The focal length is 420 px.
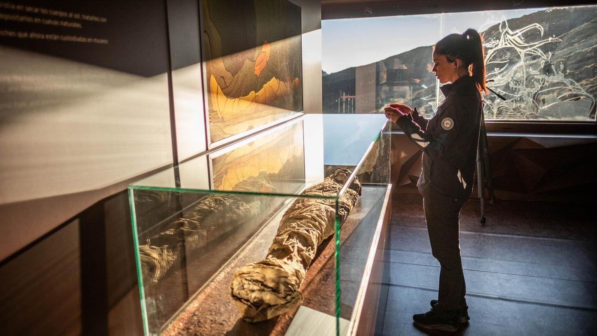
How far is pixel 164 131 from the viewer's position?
1543 millimetres

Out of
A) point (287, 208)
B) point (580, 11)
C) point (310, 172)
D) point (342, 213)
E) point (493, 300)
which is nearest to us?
point (342, 213)

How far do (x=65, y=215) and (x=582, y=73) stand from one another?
5510mm

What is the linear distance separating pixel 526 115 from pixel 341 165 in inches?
176

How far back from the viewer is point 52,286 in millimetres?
1060

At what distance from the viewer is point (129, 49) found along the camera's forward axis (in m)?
1.32

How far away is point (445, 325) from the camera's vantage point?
2395mm

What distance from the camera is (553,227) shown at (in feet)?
13.1

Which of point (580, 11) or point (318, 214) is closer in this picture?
point (318, 214)

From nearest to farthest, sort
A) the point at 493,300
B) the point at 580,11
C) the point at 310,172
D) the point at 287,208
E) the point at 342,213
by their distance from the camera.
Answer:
1. the point at 342,213
2. the point at 287,208
3. the point at 310,172
4. the point at 493,300
5. the point at 580,11

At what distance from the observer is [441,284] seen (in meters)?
2.35

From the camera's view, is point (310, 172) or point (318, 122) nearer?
point (310, 172)

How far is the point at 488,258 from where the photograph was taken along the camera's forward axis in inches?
132

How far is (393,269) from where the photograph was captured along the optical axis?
3.19 meters

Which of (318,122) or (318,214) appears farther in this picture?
(318,122)

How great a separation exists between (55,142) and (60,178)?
93 mm

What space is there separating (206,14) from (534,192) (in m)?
4.36

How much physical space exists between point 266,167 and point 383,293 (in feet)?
4.40

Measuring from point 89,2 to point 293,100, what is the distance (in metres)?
2.30

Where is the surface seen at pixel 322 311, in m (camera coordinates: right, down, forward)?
(0.06, 0.35, 1.02)

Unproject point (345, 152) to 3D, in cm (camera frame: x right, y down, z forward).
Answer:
(19, -7, 177)

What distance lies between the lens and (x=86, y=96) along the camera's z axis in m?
1.13

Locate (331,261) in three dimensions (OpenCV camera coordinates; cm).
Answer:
(8, 23, 103)
